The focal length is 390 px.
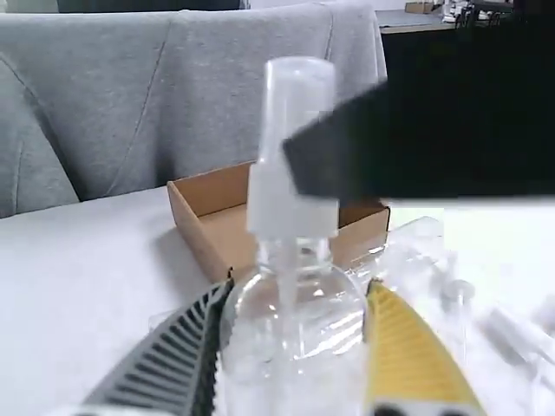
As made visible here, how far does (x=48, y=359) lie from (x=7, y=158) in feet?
0.74

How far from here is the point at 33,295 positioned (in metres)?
0.34

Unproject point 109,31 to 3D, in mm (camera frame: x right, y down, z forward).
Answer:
(-160, -167, 372)

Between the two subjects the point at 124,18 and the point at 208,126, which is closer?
the point at 124,18

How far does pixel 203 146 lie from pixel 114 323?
236mm

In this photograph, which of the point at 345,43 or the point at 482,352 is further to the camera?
the point at 345,43

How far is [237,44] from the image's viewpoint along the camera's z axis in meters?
0.42

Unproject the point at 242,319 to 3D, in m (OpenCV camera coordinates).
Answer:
(-0.009, 0.028, 0.100)

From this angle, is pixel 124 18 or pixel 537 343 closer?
pixel 537 343

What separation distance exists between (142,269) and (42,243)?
0.407 ft

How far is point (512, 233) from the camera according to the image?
382mm

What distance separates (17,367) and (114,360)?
6.9 centimetres

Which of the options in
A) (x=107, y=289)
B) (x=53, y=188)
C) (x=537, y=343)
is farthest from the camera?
(x=53, y=188)

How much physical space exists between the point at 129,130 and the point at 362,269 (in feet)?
0.95

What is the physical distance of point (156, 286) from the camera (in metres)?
0.34

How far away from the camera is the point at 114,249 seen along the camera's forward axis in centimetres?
39.3

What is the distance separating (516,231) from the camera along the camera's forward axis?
1.261 ft

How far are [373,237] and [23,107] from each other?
359 mm

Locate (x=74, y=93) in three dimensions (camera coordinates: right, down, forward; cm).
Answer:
(-20.5, -11.5, 39.2)

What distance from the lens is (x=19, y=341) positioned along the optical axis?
30.0 centimetres

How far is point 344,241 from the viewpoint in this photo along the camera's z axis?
0.34m

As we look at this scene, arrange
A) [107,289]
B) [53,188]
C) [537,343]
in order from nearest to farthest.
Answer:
[537,343] → [107,289] → [53,188]

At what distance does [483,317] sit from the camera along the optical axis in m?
0.30
